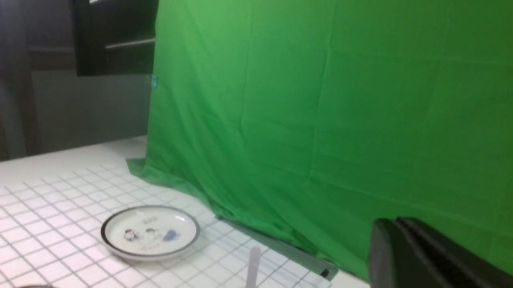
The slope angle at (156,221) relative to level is 3°.
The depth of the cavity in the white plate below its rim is 0.016 m.
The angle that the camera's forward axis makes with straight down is 72°.
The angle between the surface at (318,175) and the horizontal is 87°.
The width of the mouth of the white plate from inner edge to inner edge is 0.176 m.
